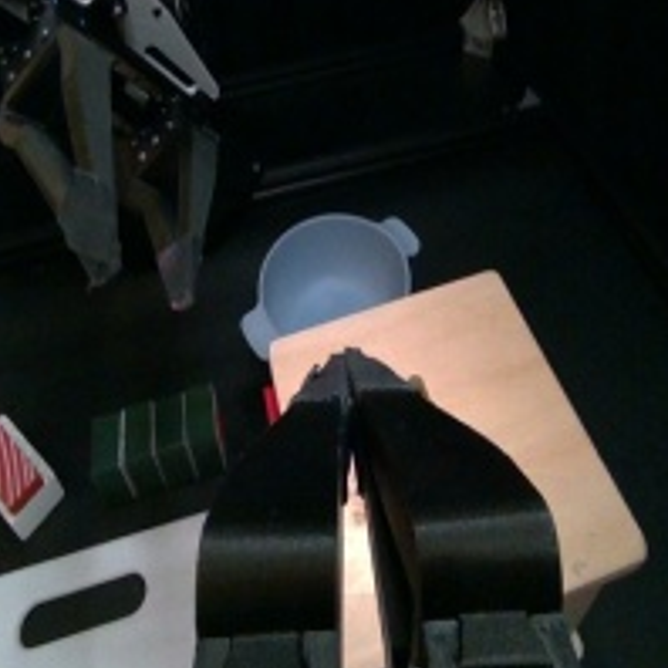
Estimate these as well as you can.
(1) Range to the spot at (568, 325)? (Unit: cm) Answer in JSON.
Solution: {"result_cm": 42.1}
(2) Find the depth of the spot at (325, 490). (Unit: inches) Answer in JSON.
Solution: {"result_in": 3.2}
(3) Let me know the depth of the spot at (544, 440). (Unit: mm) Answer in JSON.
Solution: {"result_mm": 270}
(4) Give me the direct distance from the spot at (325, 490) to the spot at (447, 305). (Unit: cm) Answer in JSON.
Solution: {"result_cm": 24.4}
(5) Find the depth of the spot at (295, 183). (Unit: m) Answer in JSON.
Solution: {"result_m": 0.514}
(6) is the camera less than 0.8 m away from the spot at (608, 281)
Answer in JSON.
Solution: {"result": true}
